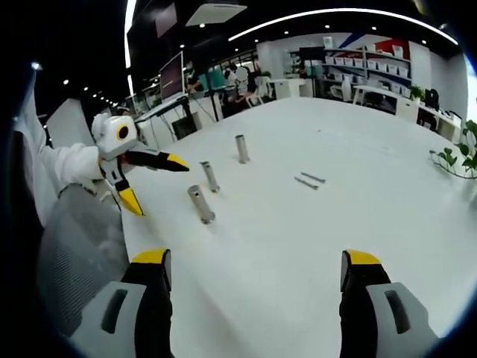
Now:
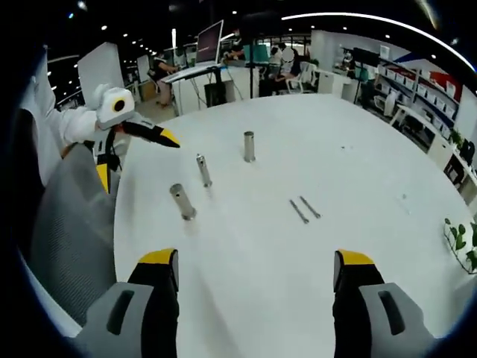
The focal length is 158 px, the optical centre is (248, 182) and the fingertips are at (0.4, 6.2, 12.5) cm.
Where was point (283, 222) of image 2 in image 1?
[297, 195]
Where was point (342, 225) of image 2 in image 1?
[346, 182]
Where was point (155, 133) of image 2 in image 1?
[161, 159]
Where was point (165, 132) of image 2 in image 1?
[172, 156]
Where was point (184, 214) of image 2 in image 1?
[203, 218]
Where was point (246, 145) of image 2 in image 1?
[239, 148]
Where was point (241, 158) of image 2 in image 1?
[236, 162]
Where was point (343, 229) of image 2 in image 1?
[348, 184]
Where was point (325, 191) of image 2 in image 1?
[320, 163]
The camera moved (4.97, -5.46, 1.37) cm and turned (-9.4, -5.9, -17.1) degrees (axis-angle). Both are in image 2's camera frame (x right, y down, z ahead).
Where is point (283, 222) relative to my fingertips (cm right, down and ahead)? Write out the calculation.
Match in image 1: (297, 195)
Lens distortion: small
With the camera's turn undone = (297, 195) rotated by (9.4, 5.9, 17.1) degrees = (312, 186)
Disparity in y = 186 - 222 = -36 px
Pixels from centre = 186 - 182 = 4 px
Depth = (focal length * move down - pixels from centre * move ahead) / disparity = (158 * (-5.46) - 4 * 1.37) / (-36) = (-862.68 - 5.48) / (-36) = -868.16 / (-36) = 24.1 cm
Right of the camera ≈ 5.6 cm
Down from the camera ≈ 6.5 cm
Offset = (right, down, depth) - fingertips = (5.6, 6.5, 24.1) - (0.4, 6.2, 12.5) = (5.2, 0.3, 11.6) cm
Between the fingers? no
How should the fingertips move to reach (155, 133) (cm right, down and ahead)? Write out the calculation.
Match in image 1: (161, 159)
Lens distortion: too large to triangulate
Estimated depth ≈ 25.1 cm
Right of the camera ≈ -17.6 cm
Down from the camera ≈ -9.3 cm
Offset = (right, down, depth) - fingertips = (-17.6, -9.3, 25.1) - (0.4, 6.2, 12.5) = (-18.0, -15.5, 12.6) cm
Between the fingers? no
